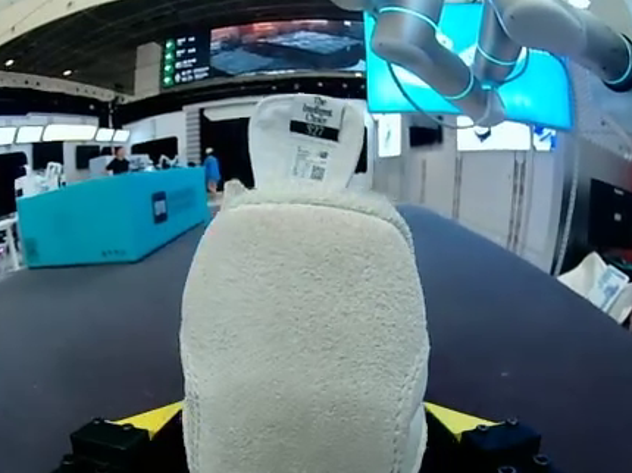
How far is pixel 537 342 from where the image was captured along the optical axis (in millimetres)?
210

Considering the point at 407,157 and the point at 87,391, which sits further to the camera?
the point at 407,157

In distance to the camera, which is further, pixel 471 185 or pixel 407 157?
pixel 407 157

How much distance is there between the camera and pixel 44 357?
0.567 ft

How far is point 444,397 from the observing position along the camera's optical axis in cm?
15.9

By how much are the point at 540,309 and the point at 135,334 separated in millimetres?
410

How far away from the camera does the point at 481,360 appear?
19.4cm

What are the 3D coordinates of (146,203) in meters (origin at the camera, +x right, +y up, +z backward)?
(-0.277, 0.064, -0.459)

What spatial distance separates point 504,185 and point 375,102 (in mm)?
2903

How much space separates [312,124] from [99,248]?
0.42 metres

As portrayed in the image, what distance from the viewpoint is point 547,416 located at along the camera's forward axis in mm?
128

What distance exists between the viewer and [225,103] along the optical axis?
6.02 metres

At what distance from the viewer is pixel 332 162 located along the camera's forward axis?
0.18 metres

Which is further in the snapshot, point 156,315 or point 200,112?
point 200,112

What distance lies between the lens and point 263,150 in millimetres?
192

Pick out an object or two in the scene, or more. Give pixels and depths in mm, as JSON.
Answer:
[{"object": "tongue", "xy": [313, 135], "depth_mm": 188}]

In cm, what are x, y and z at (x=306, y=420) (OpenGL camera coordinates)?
(-0.2, -3.3, -4.8)

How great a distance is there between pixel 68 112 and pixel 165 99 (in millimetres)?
2165
